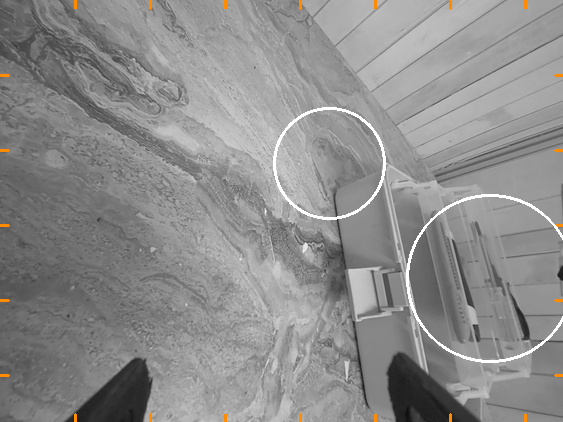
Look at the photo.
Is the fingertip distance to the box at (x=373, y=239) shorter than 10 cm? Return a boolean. false
